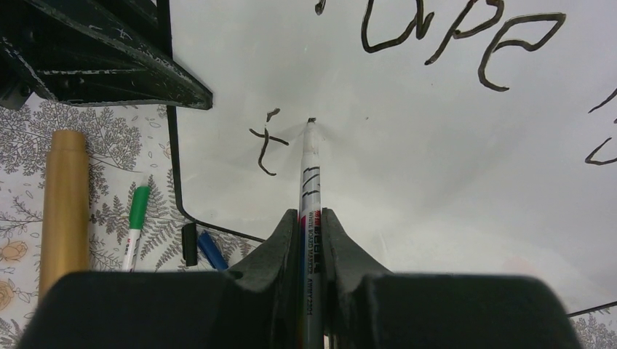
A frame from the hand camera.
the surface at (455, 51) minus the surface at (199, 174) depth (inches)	-4
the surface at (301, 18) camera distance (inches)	5
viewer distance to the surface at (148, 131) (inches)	13
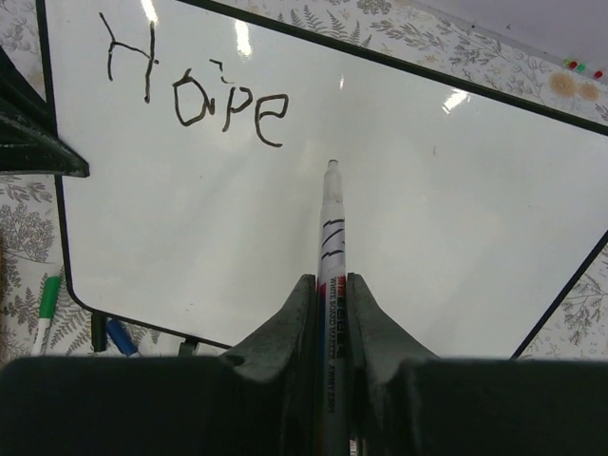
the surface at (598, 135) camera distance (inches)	10
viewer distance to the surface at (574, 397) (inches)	1
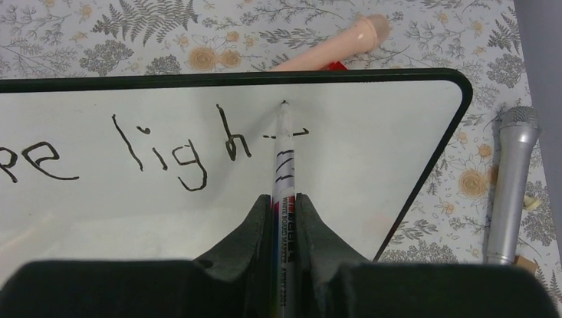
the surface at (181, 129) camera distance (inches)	8
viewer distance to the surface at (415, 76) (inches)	7
